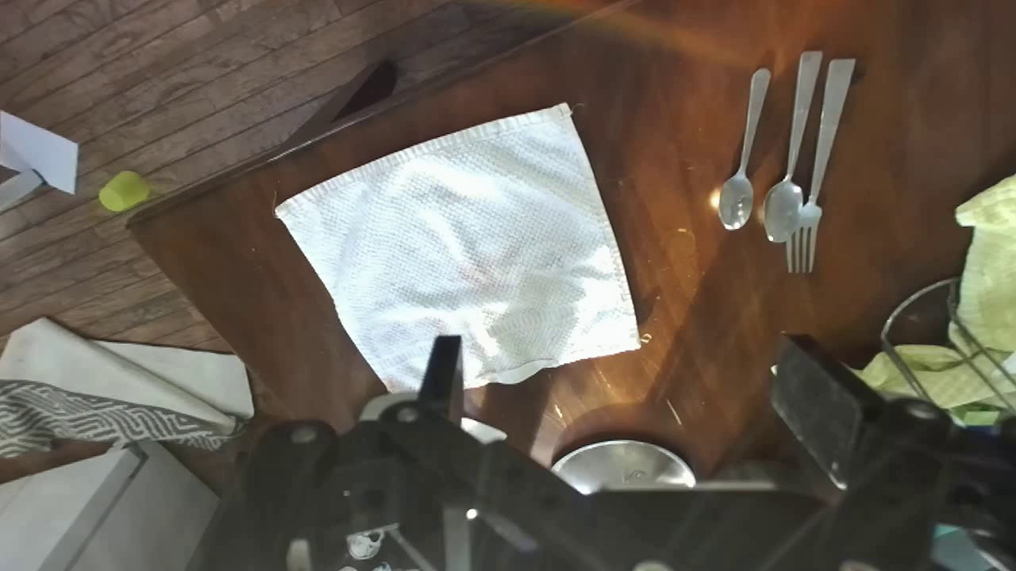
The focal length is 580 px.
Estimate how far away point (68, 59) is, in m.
1.29
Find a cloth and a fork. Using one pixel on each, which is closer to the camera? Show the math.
Cloth: at (453, 236), depth ≈ 55.1 cm
Fork: at (841, 66), depth ≈ 44.8 cm
Depths: 44.8 < 55.1
Closer to the camera: fork
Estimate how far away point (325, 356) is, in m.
0.65
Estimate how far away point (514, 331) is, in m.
0.61
